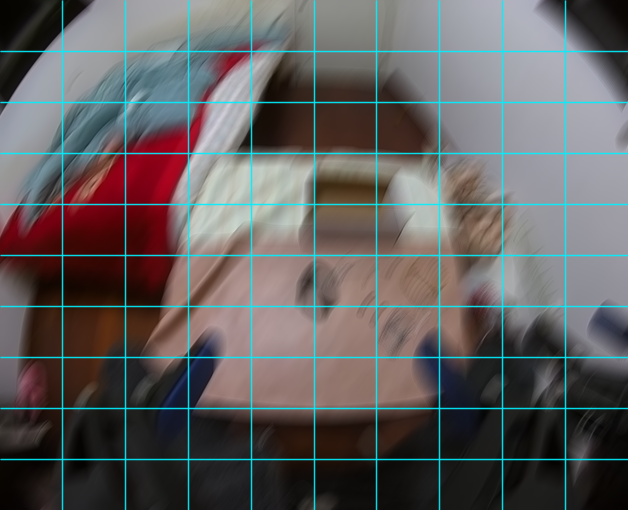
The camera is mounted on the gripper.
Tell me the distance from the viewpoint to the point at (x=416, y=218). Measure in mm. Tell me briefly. Around 494 millimeters.
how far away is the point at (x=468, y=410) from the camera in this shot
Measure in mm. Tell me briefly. About 58 millimeters from the camera.
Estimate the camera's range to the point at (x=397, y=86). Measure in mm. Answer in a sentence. It's about 1788 millimeters away.
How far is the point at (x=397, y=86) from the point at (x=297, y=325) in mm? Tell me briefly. Roughly 2359 millimeters in a straight line.
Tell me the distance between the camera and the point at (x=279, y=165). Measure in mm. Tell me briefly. Around 563 millimeters.
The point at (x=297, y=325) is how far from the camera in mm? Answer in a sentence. The camera is 382 millimeters from the point at (x=297, y=325).
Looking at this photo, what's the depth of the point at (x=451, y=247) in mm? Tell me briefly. Depth: 460 millimeters.
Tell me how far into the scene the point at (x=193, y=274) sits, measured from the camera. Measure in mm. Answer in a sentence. The point at (x=193, y=274) sits about 418 millimeters away.
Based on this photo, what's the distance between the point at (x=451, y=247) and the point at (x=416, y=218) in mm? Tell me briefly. Roughly 100 millimeters.
